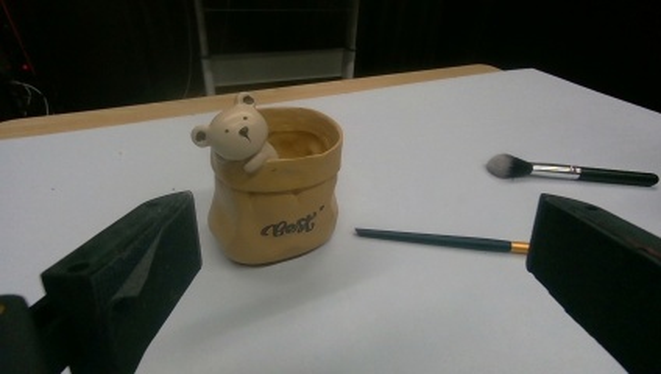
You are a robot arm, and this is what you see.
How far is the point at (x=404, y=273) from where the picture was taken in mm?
215 mm

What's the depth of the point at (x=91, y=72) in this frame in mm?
1417 mm

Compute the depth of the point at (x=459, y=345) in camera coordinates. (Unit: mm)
178 mm

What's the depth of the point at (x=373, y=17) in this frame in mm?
1935 mm

